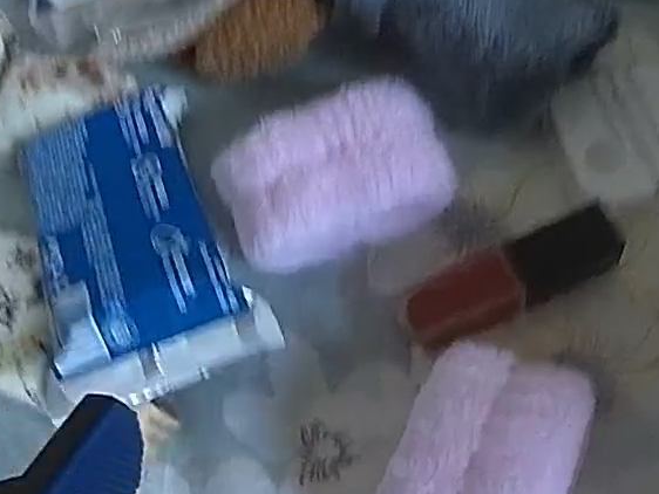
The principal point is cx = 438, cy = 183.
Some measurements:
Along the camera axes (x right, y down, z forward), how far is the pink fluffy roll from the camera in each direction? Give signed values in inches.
(0.5, 3.3, 7.4)
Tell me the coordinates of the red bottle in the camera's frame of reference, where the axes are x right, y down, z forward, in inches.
(1.0, 1.2, 9.5)
